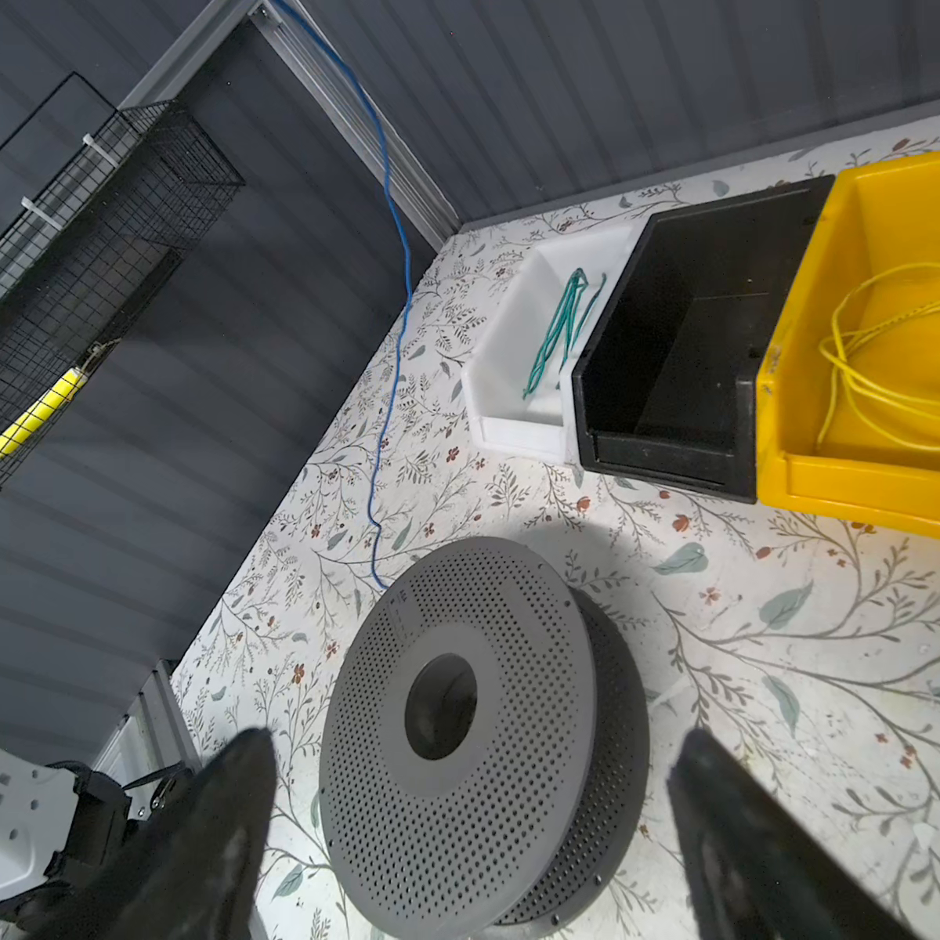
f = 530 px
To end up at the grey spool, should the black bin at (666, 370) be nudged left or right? left
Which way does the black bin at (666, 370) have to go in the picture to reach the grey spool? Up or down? down
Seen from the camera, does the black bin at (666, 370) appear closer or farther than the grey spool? farther
